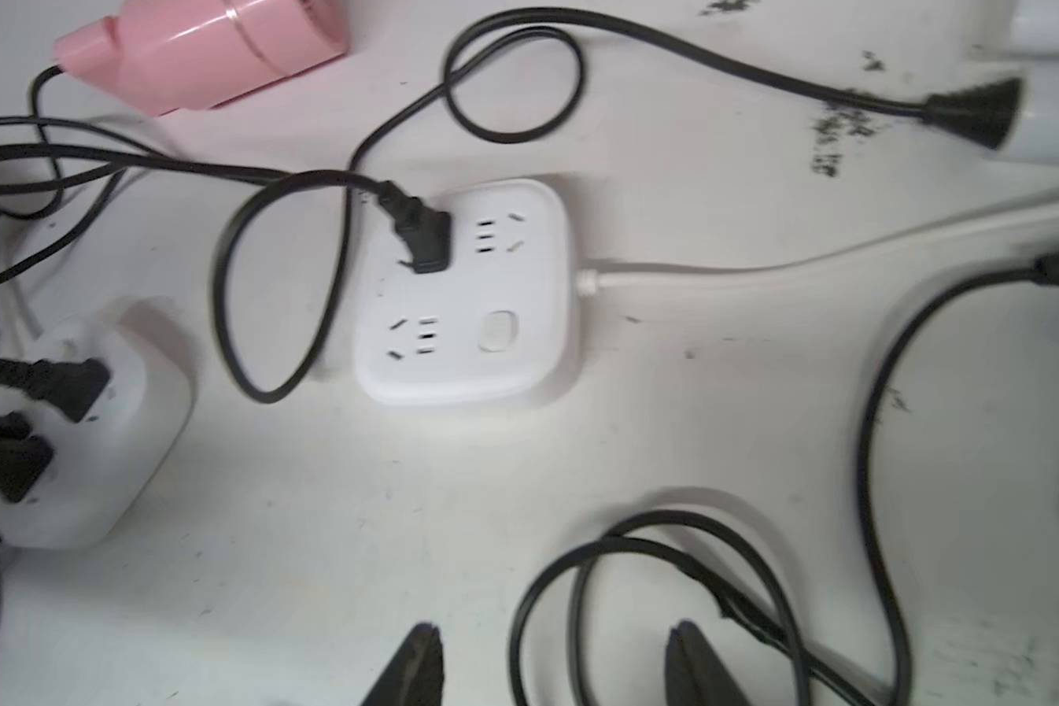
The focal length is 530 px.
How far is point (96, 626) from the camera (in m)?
0.252
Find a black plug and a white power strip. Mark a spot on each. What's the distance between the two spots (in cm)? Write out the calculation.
Black plug: pixel (422, 226), depth ~ 21.9 cm
White power strip: pixel (464, 334), depth ~ 22.0 cm
Gap across the image ~ 4.5 cm
Depth gap = 22.0 - 21.9 = 0.1 cm
Distance = sqrt(gap across the image**2 + depth gap**2) = sqrt(4.5**2 + 0.1**2) = 4.5 cm
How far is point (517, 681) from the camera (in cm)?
19.2
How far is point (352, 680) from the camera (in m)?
0.214
